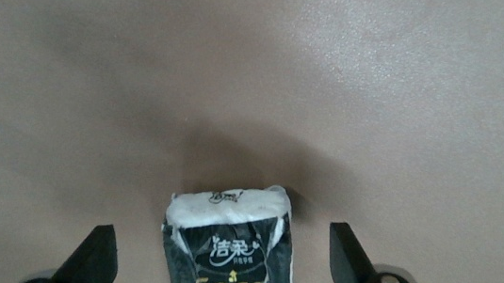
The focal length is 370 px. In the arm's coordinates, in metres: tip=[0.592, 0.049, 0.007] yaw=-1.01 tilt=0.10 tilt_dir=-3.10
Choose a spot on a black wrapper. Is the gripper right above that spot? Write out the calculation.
Black wrapper: at (228, 259)
Going straight down, the gripper lands at: (223, 230)
Gap right in the image ≈ 0.005 m
Gap up in the image ≈ 0.004 m
Image right, in the arm's axes = (cos(yaw), sin(yaw)) = (cos(-1.01), sin(-1.01)) = (0.532, -0.847)
Image up, in the arm's axes = (-sin(yaw), cos(yaw)) = (0.847, 0.532)
Move = gap right × image right + gap up × image up = 0.005 × (0.532, -0.847) + 0.004 × (0.847, 0.532) = (0.006, -0.002) m
New position = tip + move = (0.592, 0.049) + (0.006, -0.002) = (0.598, 0.047) m
Distance to move = √(0.006² + (-0.002)²) = 0.006 m
Lined up (within 0.02 m)? 0.006 < 0.02, so yes
